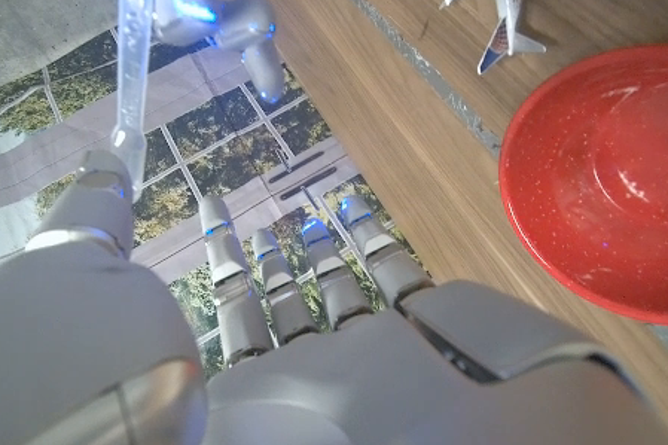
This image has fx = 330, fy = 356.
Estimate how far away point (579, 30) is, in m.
0.23
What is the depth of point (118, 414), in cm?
4.2
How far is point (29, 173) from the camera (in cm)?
71.0
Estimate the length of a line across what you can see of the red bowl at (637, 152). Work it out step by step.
Real size ≈ 15.4 cm
Edge pixels: (637, 48), (637, 317)
Size in the image = 317 − 48 = 269 px
